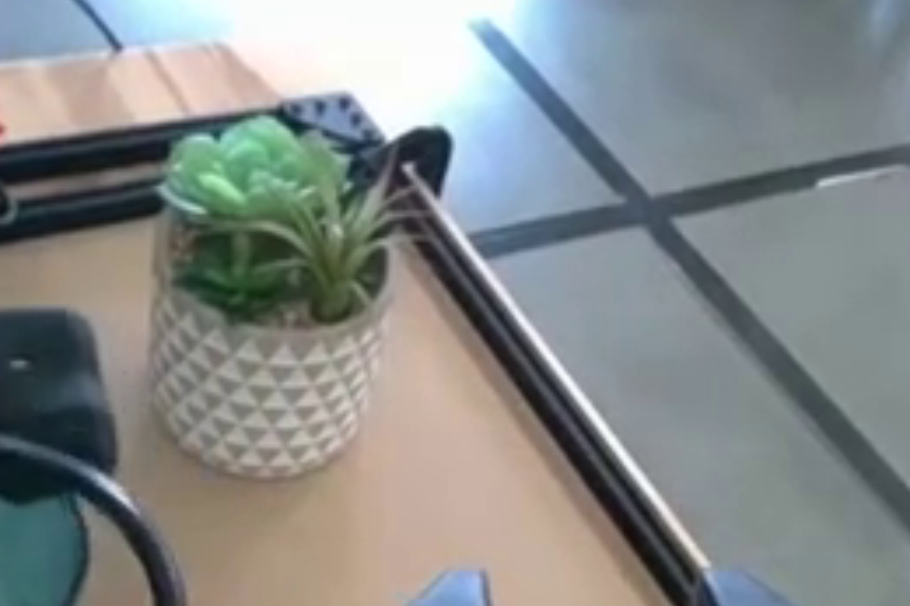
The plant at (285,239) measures 11 centimeters across.
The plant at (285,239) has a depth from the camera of 60 centimeters.
